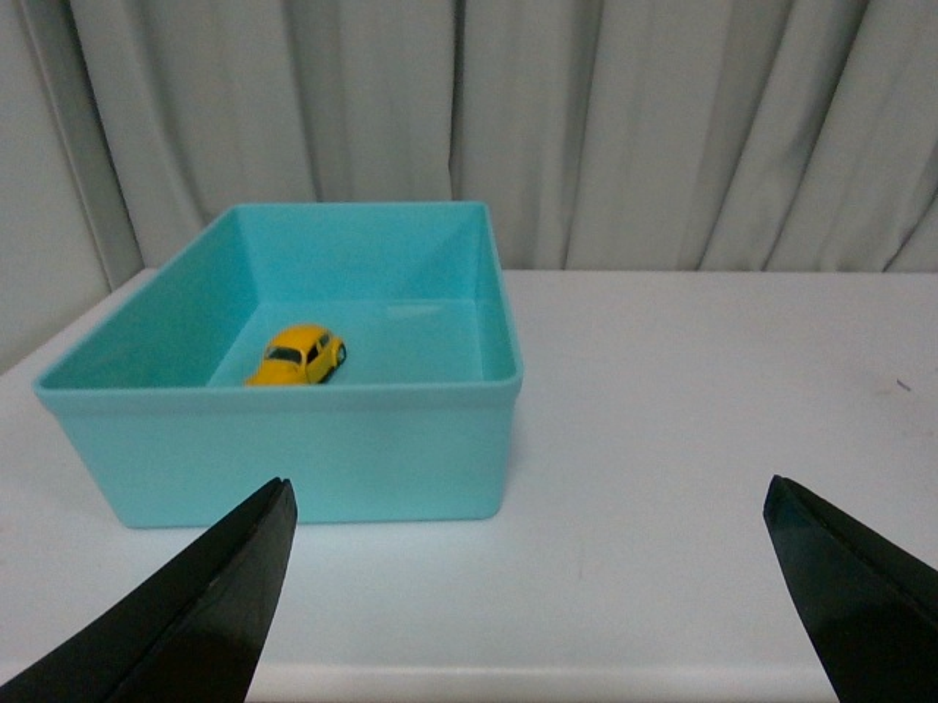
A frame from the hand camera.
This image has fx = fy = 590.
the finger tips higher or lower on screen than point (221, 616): higher
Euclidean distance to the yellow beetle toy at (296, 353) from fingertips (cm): 36.7
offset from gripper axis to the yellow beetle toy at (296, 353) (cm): 13.8 left and 14.7 down
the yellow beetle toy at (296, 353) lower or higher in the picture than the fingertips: higher
